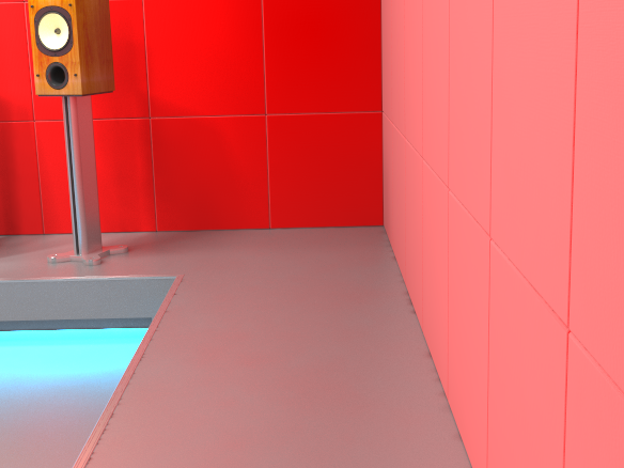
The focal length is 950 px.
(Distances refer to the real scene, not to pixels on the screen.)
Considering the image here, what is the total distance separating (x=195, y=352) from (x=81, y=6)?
1513 millimetres

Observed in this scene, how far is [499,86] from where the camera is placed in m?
1.50

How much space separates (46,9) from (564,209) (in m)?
2.75

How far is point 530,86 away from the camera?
128 cm

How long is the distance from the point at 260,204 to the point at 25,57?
46.4 inches

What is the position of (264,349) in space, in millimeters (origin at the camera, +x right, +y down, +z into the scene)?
(-130, 317, 2596)

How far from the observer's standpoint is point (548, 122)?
3.90 feet

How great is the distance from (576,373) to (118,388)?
148 cm

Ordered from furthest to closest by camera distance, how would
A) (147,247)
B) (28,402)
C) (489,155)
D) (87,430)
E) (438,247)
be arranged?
(147,247) > (28,402) > (87,430) > (438,247) > (489,155)

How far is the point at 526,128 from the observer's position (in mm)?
1316

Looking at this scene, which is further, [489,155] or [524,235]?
[489,155]

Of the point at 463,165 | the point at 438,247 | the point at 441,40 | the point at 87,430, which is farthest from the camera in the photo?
the point at 87,430

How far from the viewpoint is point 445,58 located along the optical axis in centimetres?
210

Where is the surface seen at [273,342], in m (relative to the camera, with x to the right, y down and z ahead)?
(-0.11, 0.30, 2.66)

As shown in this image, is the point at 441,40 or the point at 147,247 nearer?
the point at 441,40

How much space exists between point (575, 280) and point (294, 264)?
2.47m

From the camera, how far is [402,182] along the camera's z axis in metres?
3.22

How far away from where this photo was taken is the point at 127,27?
398cm

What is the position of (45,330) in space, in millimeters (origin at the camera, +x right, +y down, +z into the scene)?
(-1024, 371, 3631)

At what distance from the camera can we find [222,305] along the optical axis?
3.03 metres

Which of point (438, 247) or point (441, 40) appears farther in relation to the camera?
point (438, 247)

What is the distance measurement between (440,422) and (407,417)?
8cm

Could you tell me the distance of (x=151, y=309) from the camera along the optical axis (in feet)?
11.2
